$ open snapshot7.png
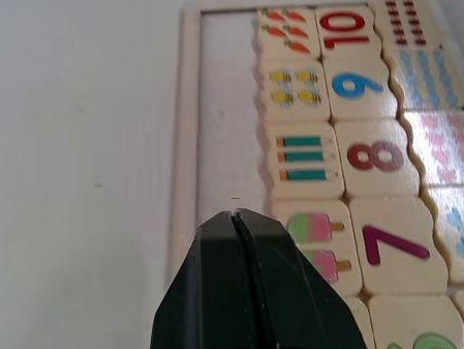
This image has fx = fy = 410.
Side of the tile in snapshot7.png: right.
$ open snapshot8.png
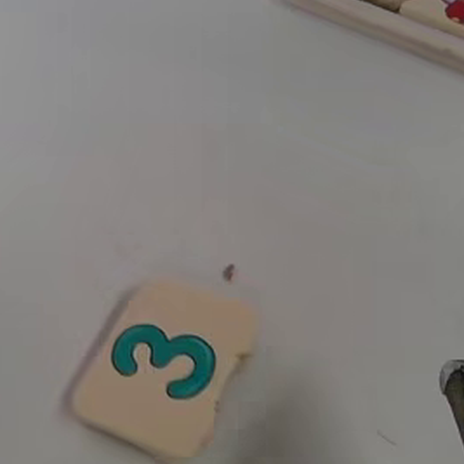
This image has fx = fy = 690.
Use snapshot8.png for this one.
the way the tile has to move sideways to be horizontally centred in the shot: right.
